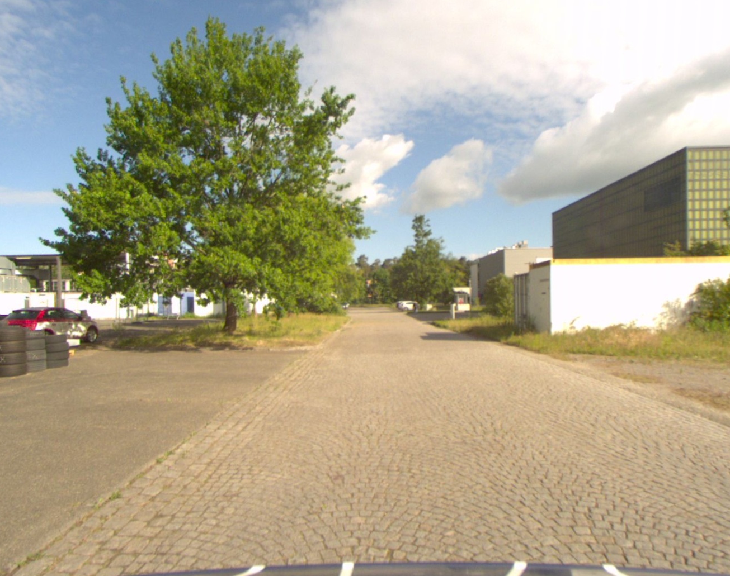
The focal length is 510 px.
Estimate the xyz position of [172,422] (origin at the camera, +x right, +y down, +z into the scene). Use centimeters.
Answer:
(-266, 186, 682)

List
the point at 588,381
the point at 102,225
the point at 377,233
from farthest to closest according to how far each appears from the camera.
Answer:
the point at 377,233 → the point at 102,225 → the point at 588,381

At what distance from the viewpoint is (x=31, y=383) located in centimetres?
1034

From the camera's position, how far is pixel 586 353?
13.8 m

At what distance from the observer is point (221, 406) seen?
7.93 m

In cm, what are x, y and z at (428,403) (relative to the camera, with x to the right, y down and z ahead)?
(98, 182, 793)

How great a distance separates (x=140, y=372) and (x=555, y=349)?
36.2 ft

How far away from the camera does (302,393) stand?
30.4 ft

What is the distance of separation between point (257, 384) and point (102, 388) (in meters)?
2.97

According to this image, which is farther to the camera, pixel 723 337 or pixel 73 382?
pixel 723 337

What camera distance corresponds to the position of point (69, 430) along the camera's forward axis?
20.7ft

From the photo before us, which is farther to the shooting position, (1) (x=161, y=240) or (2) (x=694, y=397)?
(1) (x=161, y=240)

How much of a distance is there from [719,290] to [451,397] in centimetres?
1326

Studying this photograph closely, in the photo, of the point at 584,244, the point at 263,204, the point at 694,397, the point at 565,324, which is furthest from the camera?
the point at 584,244

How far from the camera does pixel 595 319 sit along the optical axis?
56.5ft

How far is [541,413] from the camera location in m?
7.12

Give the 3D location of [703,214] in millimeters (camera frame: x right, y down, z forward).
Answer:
(20039, -4304, 31255)

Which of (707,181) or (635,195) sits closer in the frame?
(707,181)

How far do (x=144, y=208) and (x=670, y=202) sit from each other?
31820 mm

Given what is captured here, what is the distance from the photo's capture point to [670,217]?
3322 centimetres

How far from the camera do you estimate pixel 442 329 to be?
27.8m

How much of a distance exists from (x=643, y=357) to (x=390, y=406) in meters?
7.94

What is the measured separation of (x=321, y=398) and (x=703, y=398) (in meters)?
6.11
